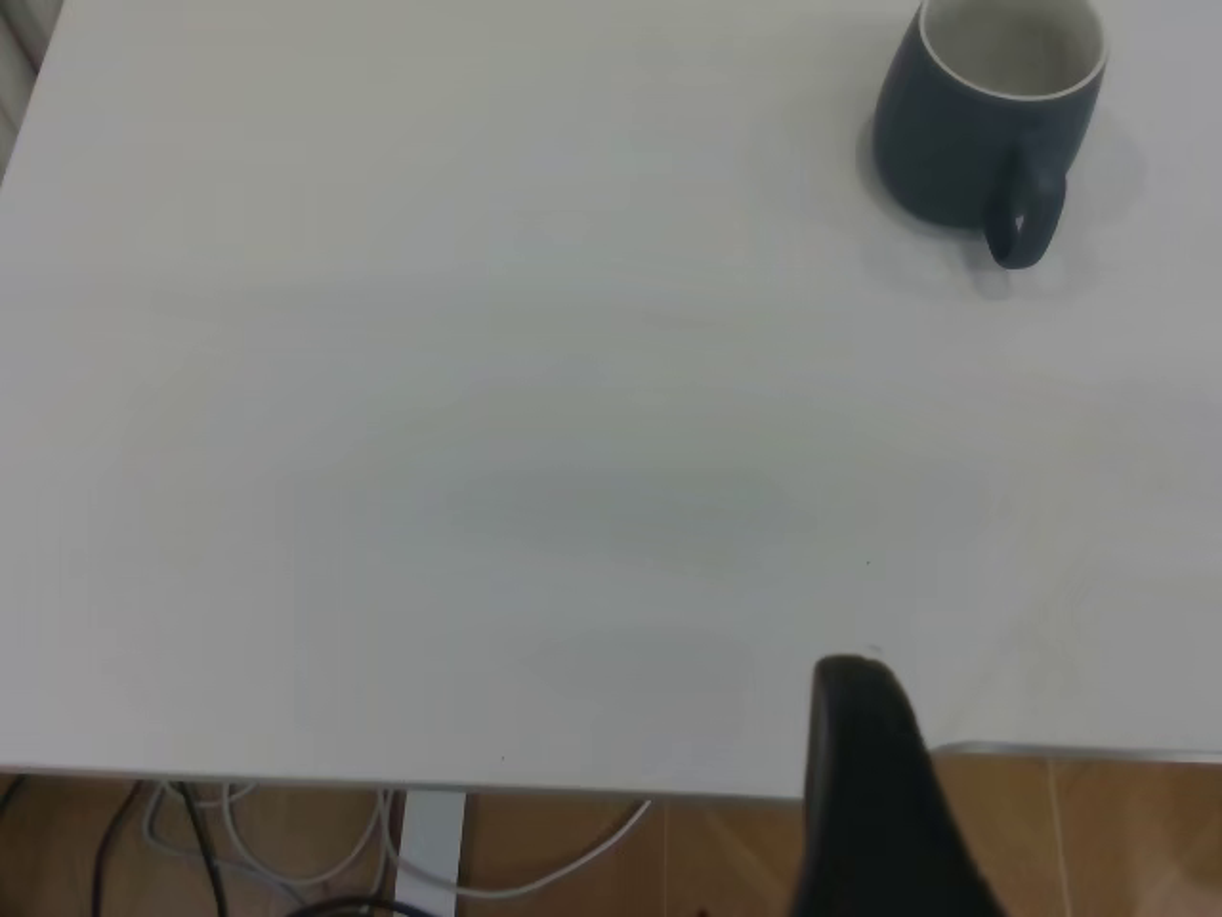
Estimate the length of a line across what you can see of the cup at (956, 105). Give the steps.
True size ≈ 9.0 cm
Endpoints: (884, 83), (1079, 144)
Size in pixels = √((1079 - 884)² + (144 - 83)²) = 204 px
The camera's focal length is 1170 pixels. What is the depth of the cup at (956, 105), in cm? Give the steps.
Depth = focal length · true size / size in pixels = 1170 · 9.0 / 204 = 51.6 cm
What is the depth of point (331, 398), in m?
0.523
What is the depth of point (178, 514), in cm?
50.1
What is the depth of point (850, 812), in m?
0.093
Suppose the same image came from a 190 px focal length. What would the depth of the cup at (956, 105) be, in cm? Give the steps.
Depth = focal length · true size / size in pixels = 190 · 9.0 / 204 = 8.4 cm
